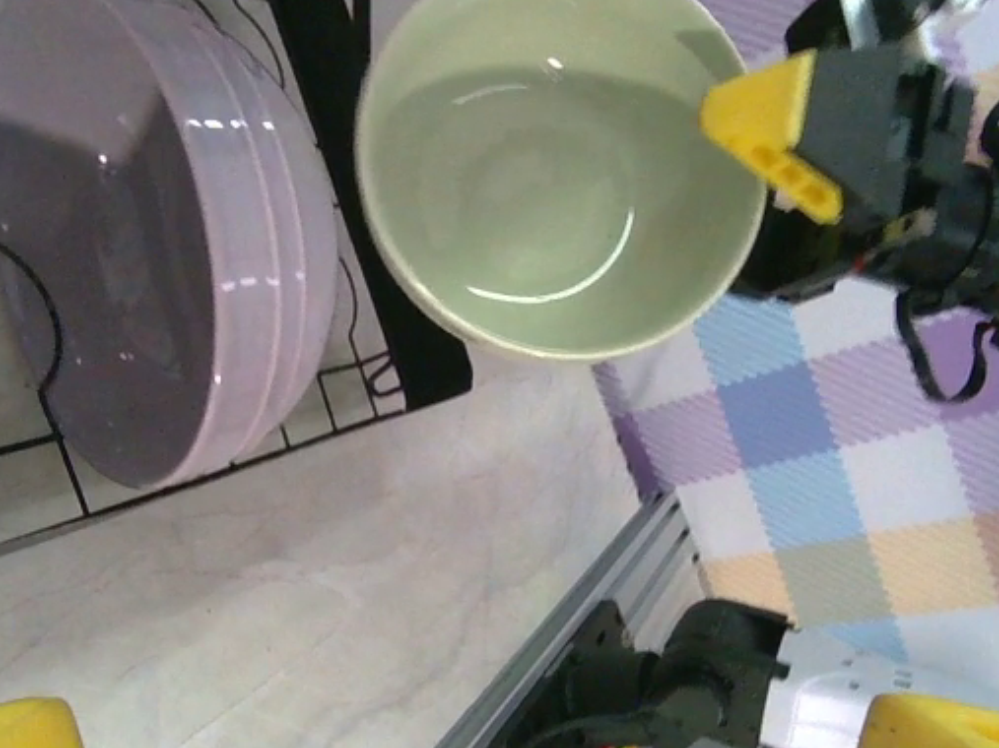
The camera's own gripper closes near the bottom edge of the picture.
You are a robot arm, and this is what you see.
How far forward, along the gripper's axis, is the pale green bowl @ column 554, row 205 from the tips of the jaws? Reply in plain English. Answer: Roughly 263 mm.
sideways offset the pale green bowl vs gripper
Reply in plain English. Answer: Best guess: 38 mm to the right.
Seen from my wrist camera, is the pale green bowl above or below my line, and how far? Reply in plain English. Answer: 21 mm up.
